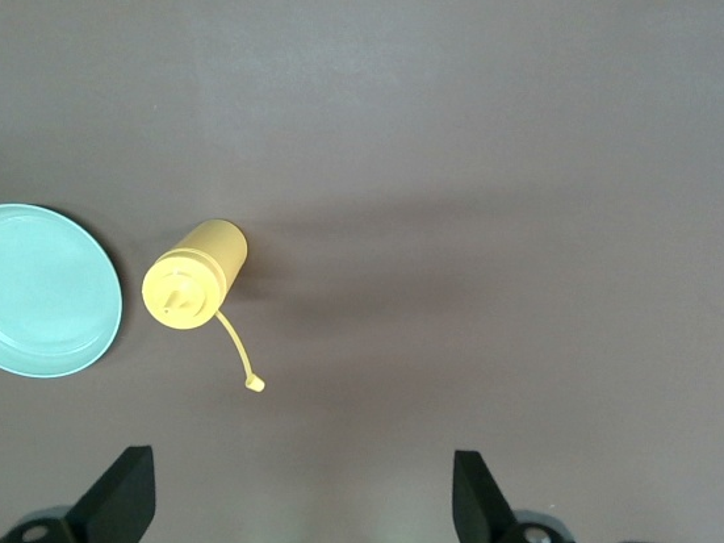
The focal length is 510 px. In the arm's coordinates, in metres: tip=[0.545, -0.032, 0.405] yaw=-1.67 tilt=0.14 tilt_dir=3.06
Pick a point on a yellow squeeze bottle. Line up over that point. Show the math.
Yellow squeeze bottle: pixel (188, 283)
Where the gripper would land: (327, 235)
Gap right in the image ≈ -0.107 m
Gap up in the image ≈ -0.008 m
Image right, in the arm's axes = (cos(yaw), sin(yaw)) = (cos(-1.67), sin(-1.67)) = (-0.099, -0.995)
Image up, in the arm's axes = (-sin(yaw), cos(yaw)) = (0.995, -0.099)
Move = gap right * image right + gap up * image up = -0.107 * (-0.099, -0.995) + (-0.008) * (0.995, -0.099) = (0.003, 0.107) m
New position = tip + move = (0.545, -0.032) + (0.003, 0.107) = (0.548, 0.075) m
Length of the move = sqrt(0.003^2 + 0.107^2) = 0.107 m
Lined up already (within 0.02 m)? 0.107 >= 0.02, so no
